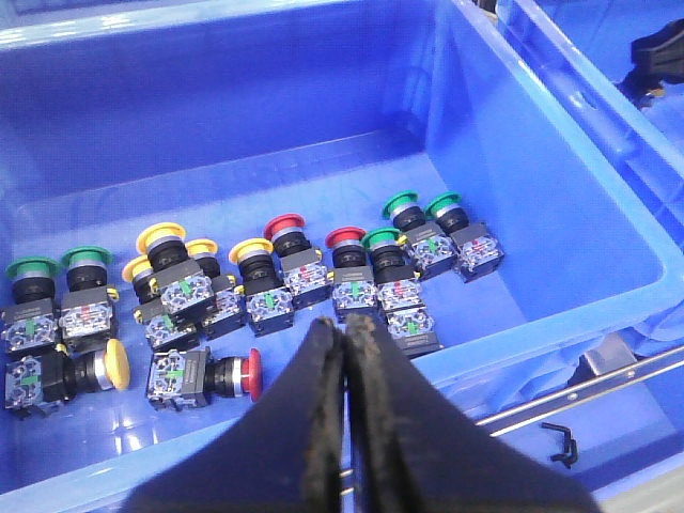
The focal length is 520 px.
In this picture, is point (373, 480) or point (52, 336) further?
point (52, 336)

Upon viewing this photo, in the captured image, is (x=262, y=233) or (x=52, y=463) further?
(x=262, y=233)

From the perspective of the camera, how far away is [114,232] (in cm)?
47.1

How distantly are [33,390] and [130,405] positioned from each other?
64mm

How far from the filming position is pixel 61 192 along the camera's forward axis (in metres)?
0.484

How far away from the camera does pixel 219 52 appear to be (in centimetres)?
42.4

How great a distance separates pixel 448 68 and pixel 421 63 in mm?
41

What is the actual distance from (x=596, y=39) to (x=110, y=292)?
1.766 ft

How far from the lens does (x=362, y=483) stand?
0.084 meters

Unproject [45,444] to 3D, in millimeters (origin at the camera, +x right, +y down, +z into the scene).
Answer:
(-205, 146, 364)

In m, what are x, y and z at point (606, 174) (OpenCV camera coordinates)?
(0.164, -0.036, 0.328)

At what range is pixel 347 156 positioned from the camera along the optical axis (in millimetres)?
541

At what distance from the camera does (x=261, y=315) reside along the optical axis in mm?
406

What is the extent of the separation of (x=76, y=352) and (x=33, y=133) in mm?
180

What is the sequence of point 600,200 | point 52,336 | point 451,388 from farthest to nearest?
point 52,336 > point 600,200 > point 451,388

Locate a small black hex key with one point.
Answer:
(571, 454)

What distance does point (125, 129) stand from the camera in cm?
45.2

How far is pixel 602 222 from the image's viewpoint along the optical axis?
1.085 feet
